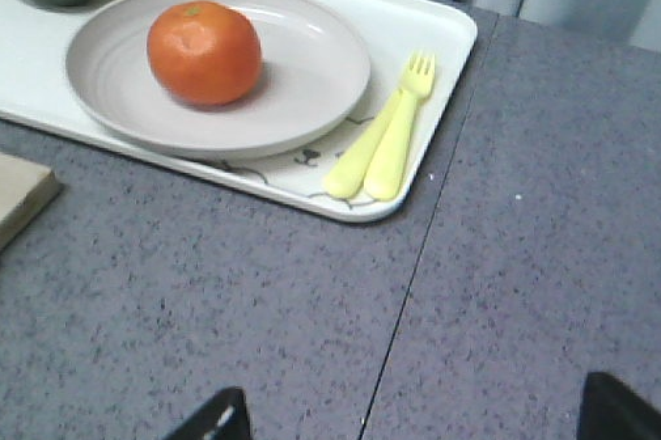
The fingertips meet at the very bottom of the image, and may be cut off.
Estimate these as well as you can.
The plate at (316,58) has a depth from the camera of 48.8 cm.
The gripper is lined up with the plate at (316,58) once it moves 7.2 cm left and 3.8 cm up.
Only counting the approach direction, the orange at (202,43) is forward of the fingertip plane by 31.5 cm.
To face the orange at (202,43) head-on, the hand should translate 12.7 cm left and 5.2 cm up.
